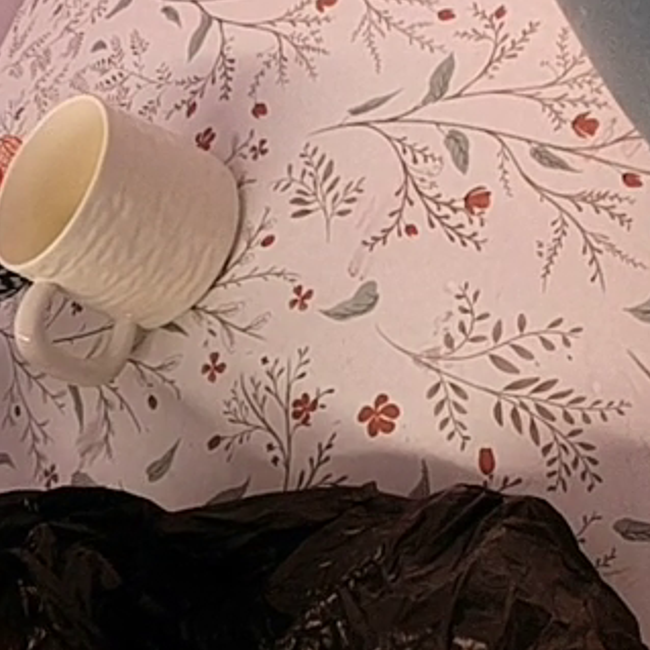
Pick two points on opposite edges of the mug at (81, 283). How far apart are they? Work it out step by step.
Physical size ≈ 12.4 cm
Edge pixels: (39, 369), (160, 127)
Apparent size = √((160 − 39)² + (369 − 127)²) = 271 px
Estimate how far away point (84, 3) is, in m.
0.507
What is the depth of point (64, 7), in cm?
53.1
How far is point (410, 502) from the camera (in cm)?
24.4
